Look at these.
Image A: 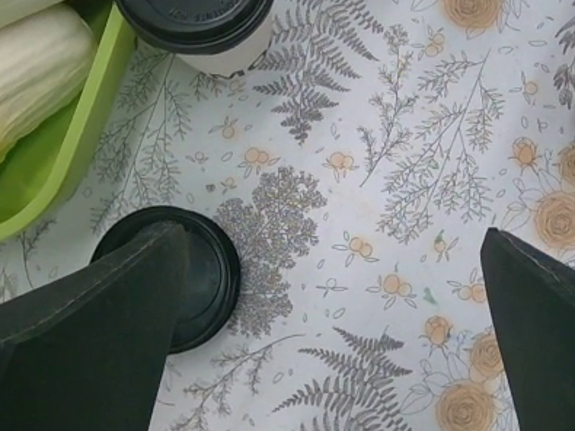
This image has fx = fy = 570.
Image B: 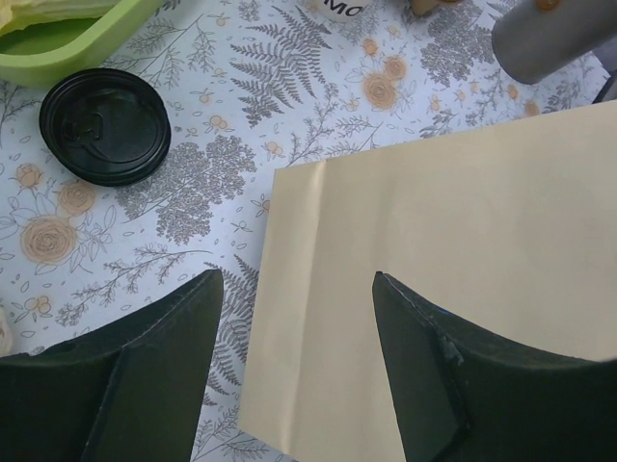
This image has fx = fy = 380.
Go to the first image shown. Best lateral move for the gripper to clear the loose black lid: right.
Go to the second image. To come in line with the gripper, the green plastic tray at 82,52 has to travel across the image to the right.
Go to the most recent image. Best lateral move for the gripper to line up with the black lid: left.
